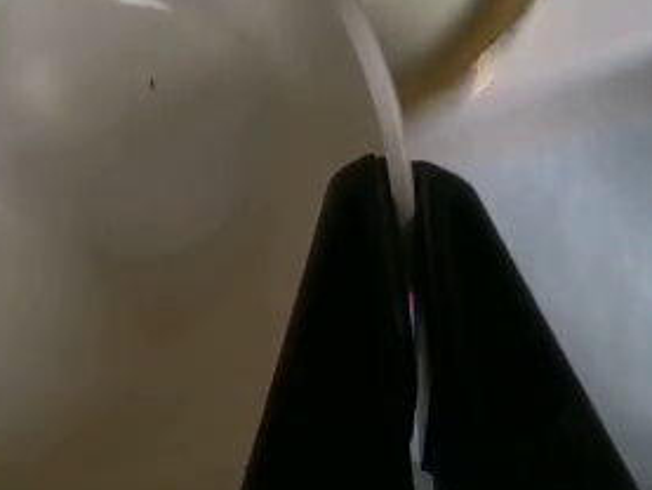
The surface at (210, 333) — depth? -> 183 mm
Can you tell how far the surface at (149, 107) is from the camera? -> 187 mm
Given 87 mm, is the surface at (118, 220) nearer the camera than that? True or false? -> false
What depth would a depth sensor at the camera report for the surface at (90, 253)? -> 195 mm
